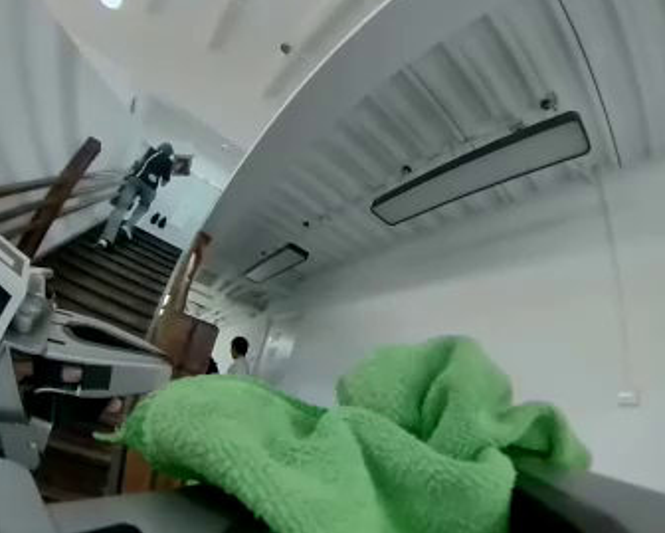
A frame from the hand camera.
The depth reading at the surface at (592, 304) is one hundred centimetres.
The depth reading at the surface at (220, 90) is four hundred ninety-seven centimetres.
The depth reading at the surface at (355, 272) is two hundred ninety-one centimetres.
